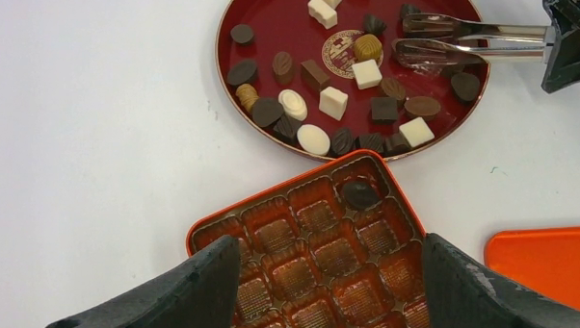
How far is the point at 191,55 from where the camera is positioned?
501 mm

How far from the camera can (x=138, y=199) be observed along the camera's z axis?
42.6 cm

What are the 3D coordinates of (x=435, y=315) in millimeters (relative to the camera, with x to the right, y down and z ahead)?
(44, 46, 120)

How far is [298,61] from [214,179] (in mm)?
165

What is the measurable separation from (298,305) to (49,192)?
0.915 ft

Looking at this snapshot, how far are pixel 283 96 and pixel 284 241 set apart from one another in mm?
164

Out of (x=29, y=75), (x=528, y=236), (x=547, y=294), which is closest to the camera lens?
(x=547, y=294)

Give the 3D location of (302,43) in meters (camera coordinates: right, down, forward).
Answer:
(0.015, -0.138, 0.491)

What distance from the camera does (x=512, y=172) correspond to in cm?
40.5

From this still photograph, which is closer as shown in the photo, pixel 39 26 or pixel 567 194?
pixel 567 194

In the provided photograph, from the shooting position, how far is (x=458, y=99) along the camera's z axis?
43.1 centimetres

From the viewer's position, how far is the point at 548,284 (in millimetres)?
351

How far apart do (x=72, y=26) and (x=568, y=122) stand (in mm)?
582

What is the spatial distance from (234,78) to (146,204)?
15.8cm

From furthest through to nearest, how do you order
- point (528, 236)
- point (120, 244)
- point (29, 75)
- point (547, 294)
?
point (29, 75) → point (120, 244) → point (528, 236) → point (547, 294)

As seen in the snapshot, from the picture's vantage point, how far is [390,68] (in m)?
0.465

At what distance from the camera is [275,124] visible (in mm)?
432

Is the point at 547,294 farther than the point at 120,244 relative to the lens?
No

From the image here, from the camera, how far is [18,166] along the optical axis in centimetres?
45.3

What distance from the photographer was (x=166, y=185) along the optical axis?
43.1 cm

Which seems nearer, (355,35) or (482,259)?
(482,259)

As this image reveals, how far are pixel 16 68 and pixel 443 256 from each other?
546 millimetres

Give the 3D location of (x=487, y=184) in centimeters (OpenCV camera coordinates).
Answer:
(19.9, 2.0, 40.2)
